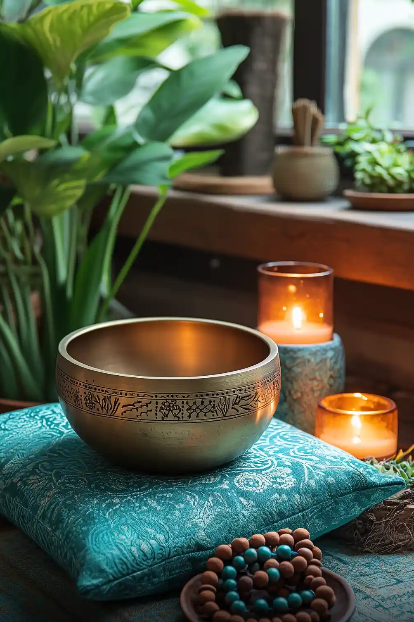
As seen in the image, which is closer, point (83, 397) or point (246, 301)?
point (83, 397)

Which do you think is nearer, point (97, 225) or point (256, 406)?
point (256, 406)

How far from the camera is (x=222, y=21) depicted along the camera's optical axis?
147 centimetres

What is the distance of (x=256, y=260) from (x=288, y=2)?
22.1 inches

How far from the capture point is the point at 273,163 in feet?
4.53

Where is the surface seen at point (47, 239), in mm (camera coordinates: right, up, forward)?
(-240, 108, 1223)

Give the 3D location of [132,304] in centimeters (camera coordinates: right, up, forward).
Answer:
(-16, 1, 179)

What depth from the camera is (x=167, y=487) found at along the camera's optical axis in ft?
2.31

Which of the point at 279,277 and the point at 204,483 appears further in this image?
the point at 279,277

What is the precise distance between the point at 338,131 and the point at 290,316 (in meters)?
0.60

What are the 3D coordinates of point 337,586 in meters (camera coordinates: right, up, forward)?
(0.10, -0.22, 0.65)

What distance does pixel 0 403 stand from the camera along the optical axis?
1.21 metres

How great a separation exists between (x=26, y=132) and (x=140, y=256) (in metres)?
0.72

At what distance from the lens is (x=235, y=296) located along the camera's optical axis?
1.57 meters

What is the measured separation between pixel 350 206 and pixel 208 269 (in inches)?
15.5

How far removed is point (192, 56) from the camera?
6.12 ft

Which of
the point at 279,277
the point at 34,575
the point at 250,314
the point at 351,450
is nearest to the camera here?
the point at 34,575

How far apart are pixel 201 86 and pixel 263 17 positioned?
0.38m

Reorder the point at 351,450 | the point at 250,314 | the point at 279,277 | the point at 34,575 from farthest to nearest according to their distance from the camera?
the point at 250,314
the point at 279,277
the point at 351,450
the point at 34,575

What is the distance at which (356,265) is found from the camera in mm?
1173

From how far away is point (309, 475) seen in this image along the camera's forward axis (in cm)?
74

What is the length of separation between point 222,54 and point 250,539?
2.42ft

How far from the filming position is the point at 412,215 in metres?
1.21
